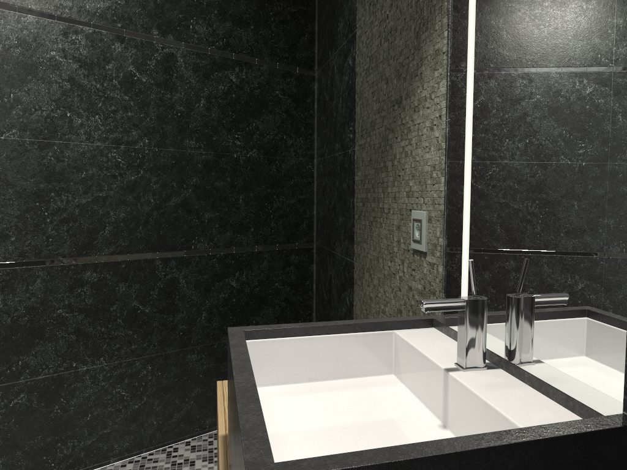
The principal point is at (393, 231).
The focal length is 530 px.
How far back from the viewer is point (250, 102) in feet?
10.4

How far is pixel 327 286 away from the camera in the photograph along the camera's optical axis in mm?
3220

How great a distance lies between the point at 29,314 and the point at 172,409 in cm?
91

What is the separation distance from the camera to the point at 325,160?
3252 mm

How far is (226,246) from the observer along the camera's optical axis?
3127 millimetres

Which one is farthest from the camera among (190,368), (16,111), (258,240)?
(258,240)

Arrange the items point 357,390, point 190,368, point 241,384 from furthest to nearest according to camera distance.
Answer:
point 190,368 > point 357,390 > point 241,384

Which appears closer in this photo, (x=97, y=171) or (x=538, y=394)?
(x=538, y=394)

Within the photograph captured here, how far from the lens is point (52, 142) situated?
2473 mm

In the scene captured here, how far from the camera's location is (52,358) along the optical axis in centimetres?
253

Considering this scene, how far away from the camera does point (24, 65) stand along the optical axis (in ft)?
7.80

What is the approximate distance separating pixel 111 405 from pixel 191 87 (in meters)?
1.72

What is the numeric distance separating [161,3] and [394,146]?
1.67 m

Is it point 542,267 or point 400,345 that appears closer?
point 542,267

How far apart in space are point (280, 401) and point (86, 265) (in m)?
1.79

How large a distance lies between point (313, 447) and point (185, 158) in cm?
225

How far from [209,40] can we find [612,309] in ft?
9.15

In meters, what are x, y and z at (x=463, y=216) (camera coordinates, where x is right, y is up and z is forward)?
(0.18, 0.04, 1.37)

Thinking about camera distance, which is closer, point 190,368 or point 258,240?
point 190,368

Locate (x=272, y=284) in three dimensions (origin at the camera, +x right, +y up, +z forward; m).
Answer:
(-0.76, -0.34, 3.37)

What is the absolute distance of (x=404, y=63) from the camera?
1.91 meters

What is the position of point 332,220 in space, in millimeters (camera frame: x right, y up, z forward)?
(-349, 63, 3064)

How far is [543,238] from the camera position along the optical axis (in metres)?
1.04
